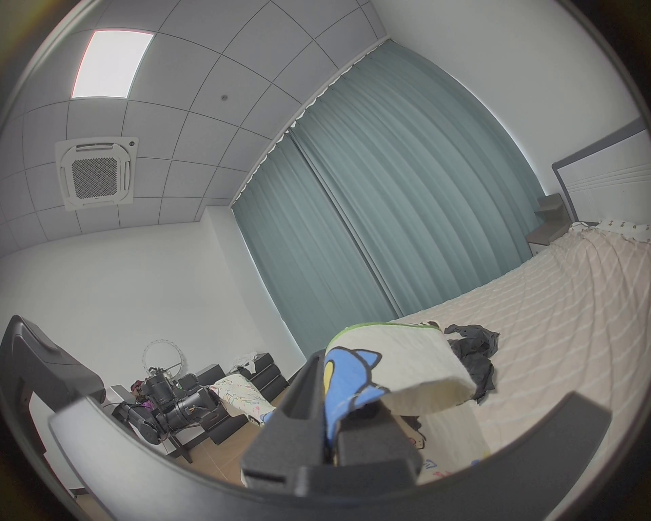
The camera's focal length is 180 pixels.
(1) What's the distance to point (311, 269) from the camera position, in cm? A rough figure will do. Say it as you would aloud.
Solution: two hundred eight centimetres
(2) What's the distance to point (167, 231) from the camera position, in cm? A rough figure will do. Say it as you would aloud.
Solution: two hundred eleven centimetres
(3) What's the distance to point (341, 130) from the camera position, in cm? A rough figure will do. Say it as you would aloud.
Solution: one hundred fifty-eight centimetres
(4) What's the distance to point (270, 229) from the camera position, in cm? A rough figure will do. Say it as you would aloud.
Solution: two hundred thirty-two centimetres
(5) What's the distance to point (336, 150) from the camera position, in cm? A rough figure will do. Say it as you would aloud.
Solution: one hundred sixty-five centimetres
